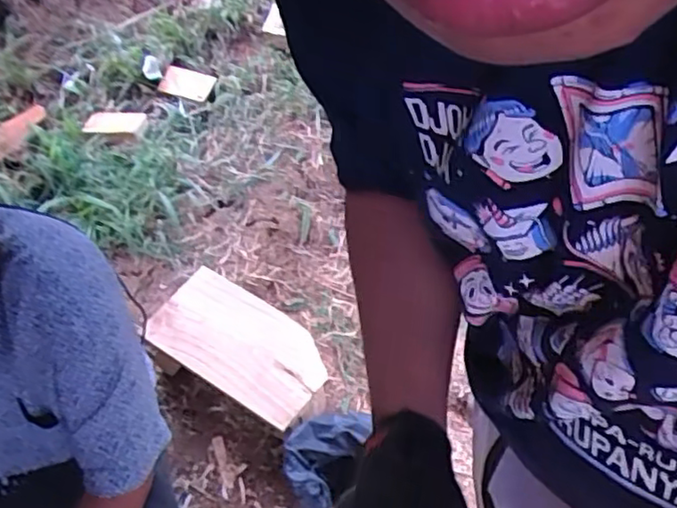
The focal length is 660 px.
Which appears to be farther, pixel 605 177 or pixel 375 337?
pixel 375 337

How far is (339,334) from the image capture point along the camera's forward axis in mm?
1457

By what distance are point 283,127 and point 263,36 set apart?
1.103ft

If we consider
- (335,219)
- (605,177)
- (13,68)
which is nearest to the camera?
(605,177)

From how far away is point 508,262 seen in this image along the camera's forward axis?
0.983 ft

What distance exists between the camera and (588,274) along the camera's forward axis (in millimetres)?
271

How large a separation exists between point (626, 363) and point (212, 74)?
171.0cm

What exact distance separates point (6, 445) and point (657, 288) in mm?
915

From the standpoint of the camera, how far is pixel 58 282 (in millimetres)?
781

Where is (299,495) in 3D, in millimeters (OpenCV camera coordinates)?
(-63, 391, 1070)

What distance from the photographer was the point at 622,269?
258 millimetres

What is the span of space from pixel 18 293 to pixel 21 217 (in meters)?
0.098

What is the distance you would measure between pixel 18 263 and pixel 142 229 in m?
0.762

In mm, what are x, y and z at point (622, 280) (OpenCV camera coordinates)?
(112, 10, 261)

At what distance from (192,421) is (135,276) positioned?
1.171 ft

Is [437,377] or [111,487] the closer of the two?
[437,377]

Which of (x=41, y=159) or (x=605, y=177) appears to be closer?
(x=605, y=177)

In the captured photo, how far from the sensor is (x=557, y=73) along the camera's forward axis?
0.219 meters

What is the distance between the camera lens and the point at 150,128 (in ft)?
5.651

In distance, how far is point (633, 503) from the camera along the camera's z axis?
0.347 metres

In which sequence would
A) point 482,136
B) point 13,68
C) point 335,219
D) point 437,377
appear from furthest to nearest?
point 13,68
point 335,219
point 437,377
point 482,136

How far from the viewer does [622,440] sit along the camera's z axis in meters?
0.322

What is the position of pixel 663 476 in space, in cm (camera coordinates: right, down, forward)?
(15.3, 10.5, 31.2)
